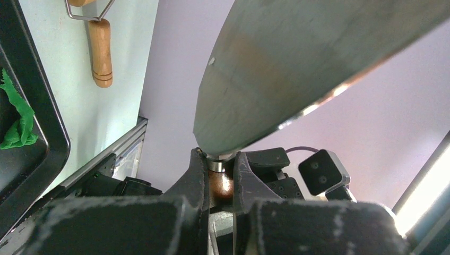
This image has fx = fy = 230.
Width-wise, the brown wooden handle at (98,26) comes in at 2.6 cm.
